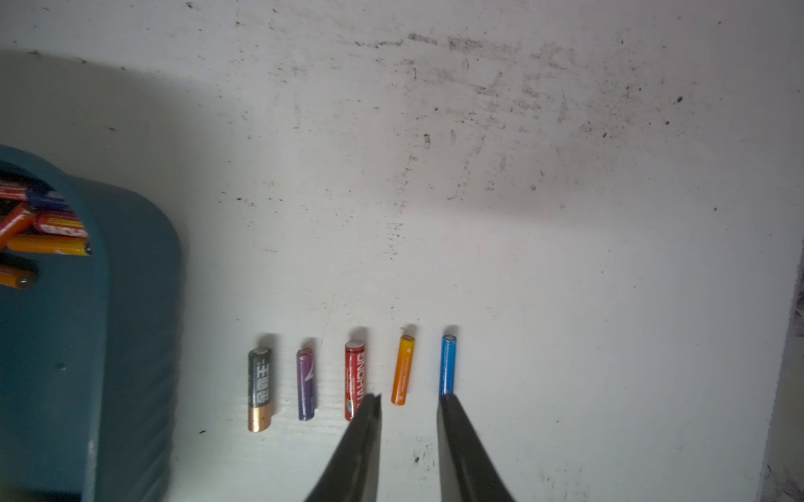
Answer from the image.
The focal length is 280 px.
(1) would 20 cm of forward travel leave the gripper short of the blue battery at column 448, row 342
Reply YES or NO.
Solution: NO
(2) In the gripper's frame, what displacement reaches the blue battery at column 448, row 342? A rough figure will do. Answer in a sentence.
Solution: In the end effector's own frame, reaching the blue battery at column 448, row 342 takes a move of 3 cm to the right, 5 cm down and 8 cm forward.
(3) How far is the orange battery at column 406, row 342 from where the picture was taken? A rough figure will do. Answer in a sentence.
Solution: The range from the camera to the orange battery at column 406, row 342 is 19 cm.
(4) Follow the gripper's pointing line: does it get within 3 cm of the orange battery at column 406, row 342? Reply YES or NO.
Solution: NO
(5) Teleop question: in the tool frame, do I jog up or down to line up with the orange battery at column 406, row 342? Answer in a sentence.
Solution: To aim directly at the orange battery at column 406, row 342, the end effector must shift, in its own frame, down.
